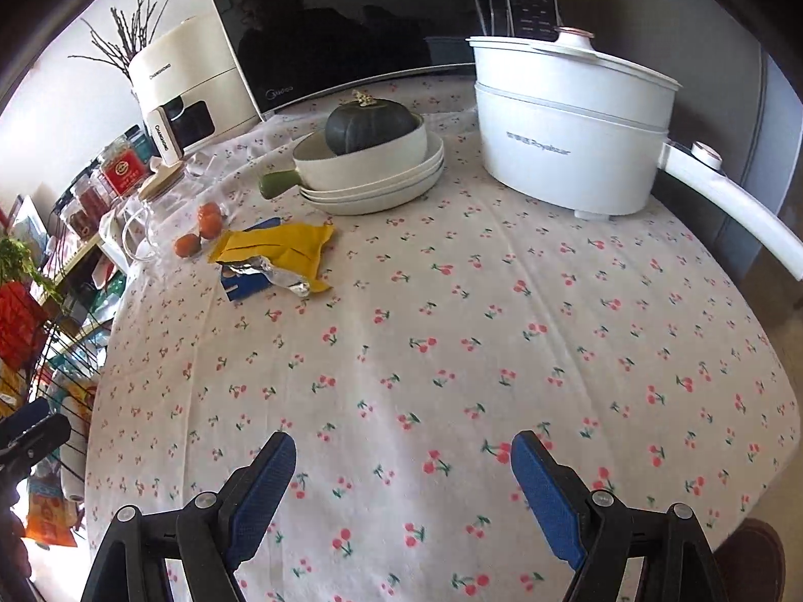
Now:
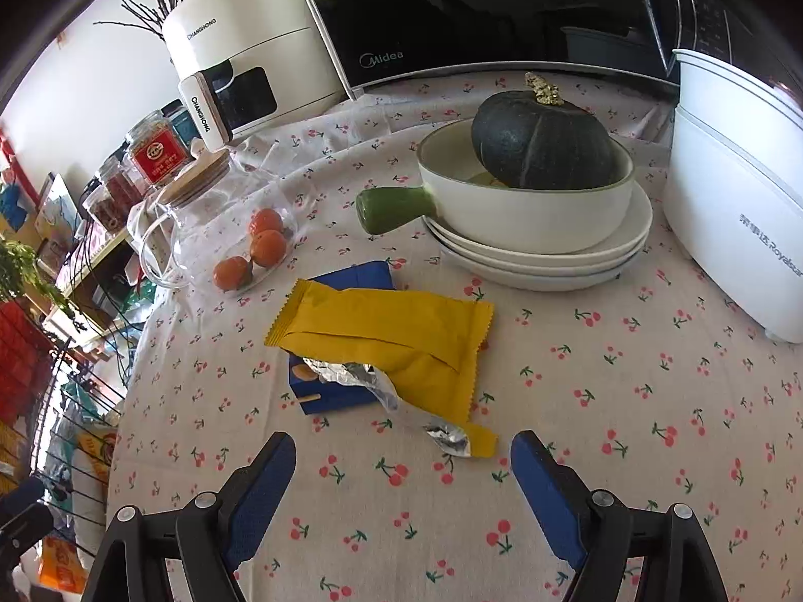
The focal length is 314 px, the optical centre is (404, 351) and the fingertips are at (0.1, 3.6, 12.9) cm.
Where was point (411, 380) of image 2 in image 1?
[282, 261]
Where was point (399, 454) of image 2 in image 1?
[277, 305]
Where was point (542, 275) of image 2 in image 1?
[360, 199]
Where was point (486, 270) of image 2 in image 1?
[329, 206]
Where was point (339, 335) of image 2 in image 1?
[246, 246]
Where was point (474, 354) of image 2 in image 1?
[320, 249]
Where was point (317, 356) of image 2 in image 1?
[234, 259]
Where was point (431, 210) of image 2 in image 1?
[299, 181]
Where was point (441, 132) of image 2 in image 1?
[312, 136]
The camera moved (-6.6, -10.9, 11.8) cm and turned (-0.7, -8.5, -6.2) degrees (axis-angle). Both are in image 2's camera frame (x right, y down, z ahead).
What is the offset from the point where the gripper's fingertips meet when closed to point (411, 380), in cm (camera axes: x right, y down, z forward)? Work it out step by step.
Same point in image 1: (282, 261)
Lens distortion: too large to triangulate
Estimated depth ≈ 15.6 cm
Right of the camera = (x - centre x) * depth / focal length = (411 - 404) * 15.6 / 314 = 0.3 cm
Down from the camera = (y - centre y) * depth / focal length = (380 - 351) * 15.6 / 314 = 1.4 cm
From the fingertips = (right, down, depth) - fingertips = (0.3, 1.4, 15.6) - (0.1, 3.6, 12.9) = (0.2, -2.2, 2.7) cm
Is that point where the fingertips would close? no
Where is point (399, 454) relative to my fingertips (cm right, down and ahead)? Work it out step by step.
Same point in image 1: (277, 305)
Lens distortion: small
Corrected for the turn = (277, 305) rotated by (0.7, 8.5, 6.2) degrees = (334, 293)
Shift in y = 293 - 454 = -161 px
Pixels from centre = 293 - 351 = -58 px
Depth = (focal length * move down - pixels from centre * move ahead) / shift = (314 * (-10.9) - (-58) * 11.8) / (-161) = (-3422.6 - (-684.4)) / (-161) = -2738.2 / (-161) = 17.0 cm
Right of the camera = (x - centre x) * depth / focal length = (399 - 404) * 17.0 / 314 = -0.3 cm
Down from the camera = (y - centre y) * depth / focal length = (454 - 351) * 17.0 / 314 = 5.6 cm
From the fingertips = (right, down, depth) - fingertips = (-0.3, 5.6, 17.0) - (0.1, 3.6, 12.9) = (-0.4, 2.0, 4.1) cm
Is that point where the fingertips would close? no
